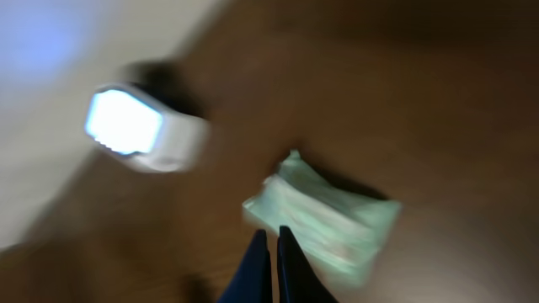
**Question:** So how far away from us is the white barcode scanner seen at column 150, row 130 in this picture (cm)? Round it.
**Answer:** 33

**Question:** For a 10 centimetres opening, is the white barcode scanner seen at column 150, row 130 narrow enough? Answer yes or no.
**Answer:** No

